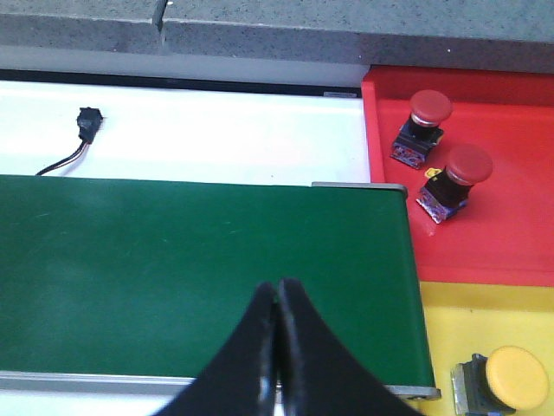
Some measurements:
The surface at (482, 199) — depth?
1. 17.4 cm 2. 65.6 cm 3. 42.2 cm 4. 27.1 cm
Answer:
3
Is the surface at (315, 48) further back in the scene than the surface at (130, 195)?
1. No 2. Yes
Answer:
2
So how far away from us is the surface at (397, 313) in this picture?
1. 72.5 cm 2. 29.4 cm 3. 46.2 cm
Answer:
2
depth of the surface at (512, 208)
1. 70.0 cm 2. 41.7 cm 3. 24.8 cm 4. 14.8 cm
Answer:
2
I need to know if the surface at (285, 250) is closer than 17 cm to the camera.
1. Yes 2. No
Answer:
2
please estimate depth for the surface at (193, 231)
1. 12.0 cm 2. 32.1 cm 3. 19.6 cm
Answer:
2
